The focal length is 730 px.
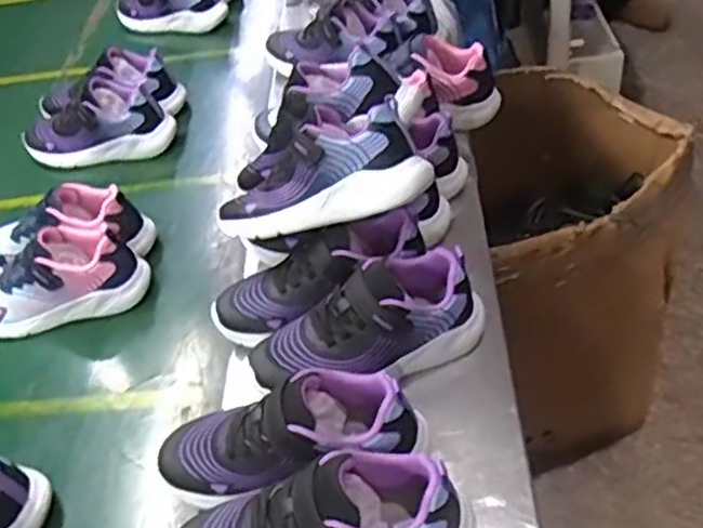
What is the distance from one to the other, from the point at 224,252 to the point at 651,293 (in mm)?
692

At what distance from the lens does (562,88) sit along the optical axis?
52.24 inches

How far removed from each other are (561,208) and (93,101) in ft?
2.96

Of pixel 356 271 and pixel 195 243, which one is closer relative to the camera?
pixel 356 271

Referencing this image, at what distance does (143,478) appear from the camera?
0.67m

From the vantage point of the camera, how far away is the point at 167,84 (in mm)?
1087

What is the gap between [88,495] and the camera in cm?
66.5

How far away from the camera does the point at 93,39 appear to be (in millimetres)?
1350

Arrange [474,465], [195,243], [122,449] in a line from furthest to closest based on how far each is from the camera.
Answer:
[195,243]
[122,449]
[474,465]

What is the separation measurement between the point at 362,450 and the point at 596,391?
83.6 centimetres

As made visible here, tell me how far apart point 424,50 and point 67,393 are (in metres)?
0.59

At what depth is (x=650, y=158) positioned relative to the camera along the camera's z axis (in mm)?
1321

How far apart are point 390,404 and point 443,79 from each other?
49.6cm

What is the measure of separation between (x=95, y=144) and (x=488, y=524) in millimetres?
763

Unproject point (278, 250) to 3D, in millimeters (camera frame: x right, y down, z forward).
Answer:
(-78, -15, 785)

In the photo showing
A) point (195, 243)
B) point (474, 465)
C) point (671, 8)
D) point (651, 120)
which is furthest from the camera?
point (671, 8)

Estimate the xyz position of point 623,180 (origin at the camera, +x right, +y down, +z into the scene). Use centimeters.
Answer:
(51.7, -15.9, 138.9)

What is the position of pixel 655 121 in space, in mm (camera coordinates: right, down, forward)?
(528, -246, 1266)

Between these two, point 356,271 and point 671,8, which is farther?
point 671,8

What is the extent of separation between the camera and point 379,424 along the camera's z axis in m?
0.56

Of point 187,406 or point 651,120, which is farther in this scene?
point 651,120

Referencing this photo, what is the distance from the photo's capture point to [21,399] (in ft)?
2.47

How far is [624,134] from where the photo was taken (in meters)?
1.31
